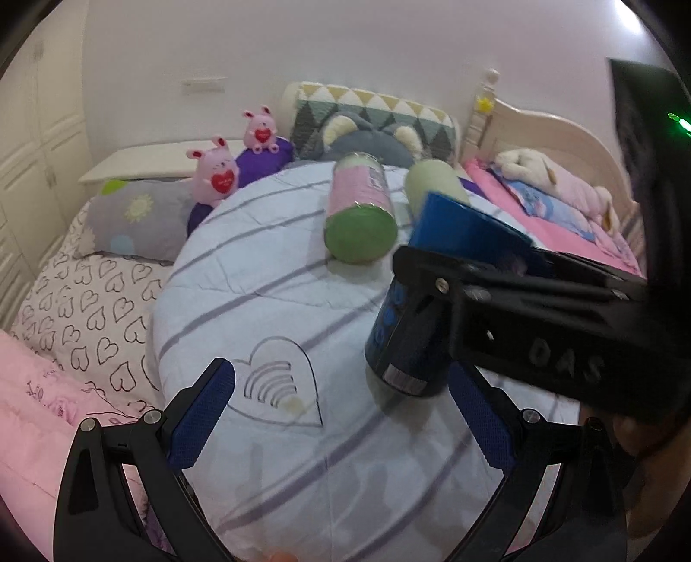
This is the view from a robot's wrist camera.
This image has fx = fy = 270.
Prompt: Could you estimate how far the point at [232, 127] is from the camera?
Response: 106.0 cm

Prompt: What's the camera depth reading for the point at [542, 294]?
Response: 6.7 cm

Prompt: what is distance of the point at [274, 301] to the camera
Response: 19.9 cm

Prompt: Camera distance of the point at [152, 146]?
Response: 103.0 cm

